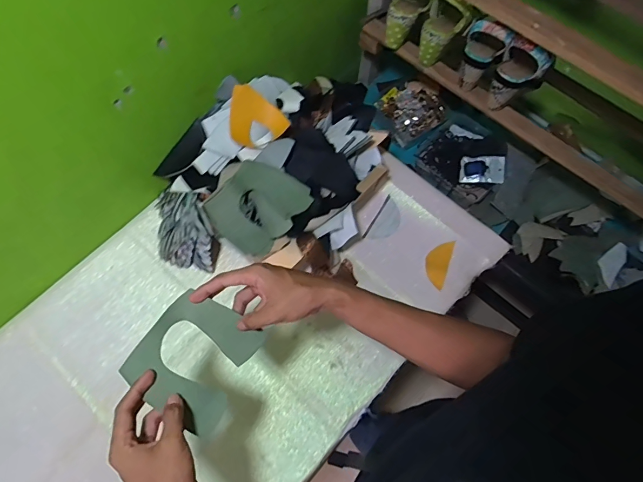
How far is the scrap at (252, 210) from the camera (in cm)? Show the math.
Edges: (283, 170), (232, 245)
Actual size ≈ 16.1 cm
Size in the image = √((283 - 232)² + (245 - 170)²) = 91 px
Focal length ≈ 410 px
Depth = focal length · actual size / size in the image = 410 · 16.1 / 91 = 72.5 cm
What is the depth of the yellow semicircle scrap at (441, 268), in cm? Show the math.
Edges: (453, 240), (438, 290)
Actual size ≈ 10.8 cm
Size in the image = √((453 - 438)² + (290 - 240)²) = 52 px
Depth = focal length · actual size / size in the image = 410 · 10.8 / 52 = 85.2 cm
